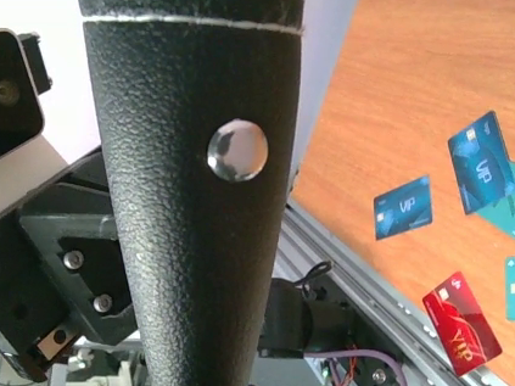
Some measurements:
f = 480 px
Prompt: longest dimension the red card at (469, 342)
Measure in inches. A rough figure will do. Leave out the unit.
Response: 3

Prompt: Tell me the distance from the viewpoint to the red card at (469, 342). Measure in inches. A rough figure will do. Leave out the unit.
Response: 17

